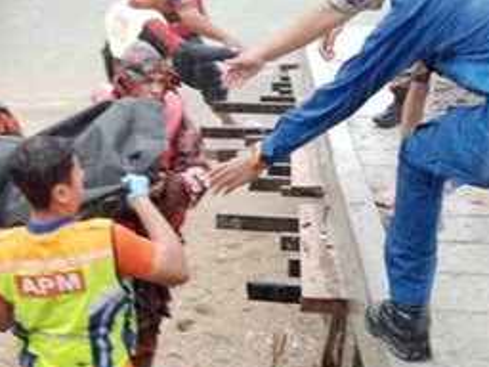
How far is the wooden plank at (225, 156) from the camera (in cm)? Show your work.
Edge pixels: (206, 153), (239, 151)
Real span ≈ 20.0 cm
Span in the image = √((239 − 206)² + (153 − 151)²) = 33 px
Focal length ≈ 1170 px
Distance = focal length × real span ÷ span in the image = 1170 × 20.0 ÷ 33 = 709.1 cm
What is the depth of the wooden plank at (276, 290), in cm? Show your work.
Edge pixels: (246, 291), (301, 291)
Real span ≈ 24.6 cm
Span in the image = 301 − 246 = 55 px
Distance = focal length × real span ÷ span in the image = 1170 × 24.6 ÷ 55 = 523.3 cm
